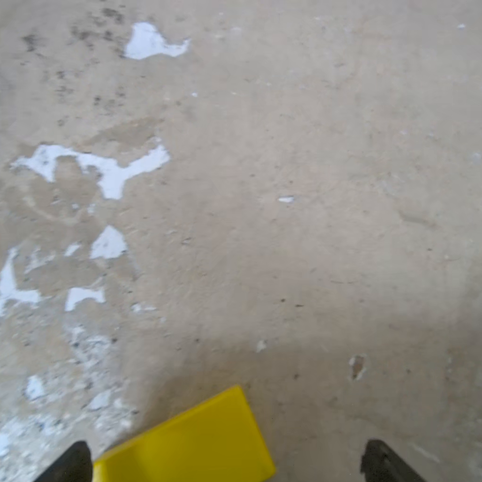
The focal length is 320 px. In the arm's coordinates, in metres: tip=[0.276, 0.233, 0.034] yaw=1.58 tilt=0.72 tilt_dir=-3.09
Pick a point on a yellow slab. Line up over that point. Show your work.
Yellow slab: at (181, 468)
Going straight down, the gripper lands at: (223, 452)
Gap right in the image: about -0.014 m
Gap up in the image: about -0.005 m
Image right, in the arm's axes = (cos(yaw), sin(yaw)) = (cos(1.58), sin(1.58)) = (-0.009, 1.000)
Image up, in the arm's axes = (-sin(yaw), cos(yaw)) = (-1.000, -0.009)
Move = gap right * image right + gap up * image up = -0.014 * (-0.009, 1.000) + (-0.005) * (-1.000, -0.009) = (0.005, -0.014) m
Goal = tip + move = (0.276, 0.233) + (0.005, -0.014) = (0.281, 0.219) m
Length of the move = sqrt(0.005^2 + (-0.014)^2) = 0.015 m
Already lined up (within 0.02 m)? 0.015 < 0.02, so yes
